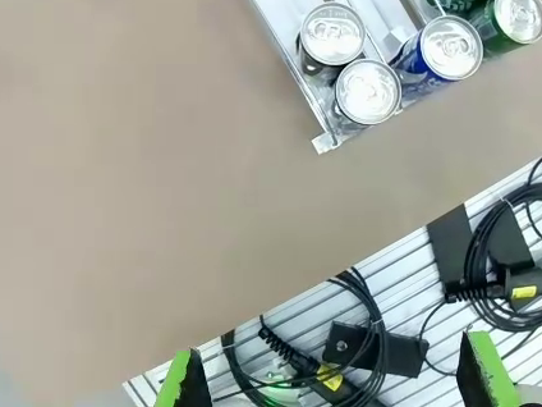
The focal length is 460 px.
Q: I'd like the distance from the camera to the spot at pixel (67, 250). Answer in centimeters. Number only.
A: 49.8
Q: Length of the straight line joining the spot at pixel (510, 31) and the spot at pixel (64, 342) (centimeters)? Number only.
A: 57.5
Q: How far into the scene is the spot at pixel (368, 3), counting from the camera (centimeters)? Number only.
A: 45.0
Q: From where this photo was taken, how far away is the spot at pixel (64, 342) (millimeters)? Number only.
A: 513
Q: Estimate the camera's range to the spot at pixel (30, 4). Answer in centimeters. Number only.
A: 46.5
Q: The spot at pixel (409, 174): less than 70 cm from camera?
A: yes
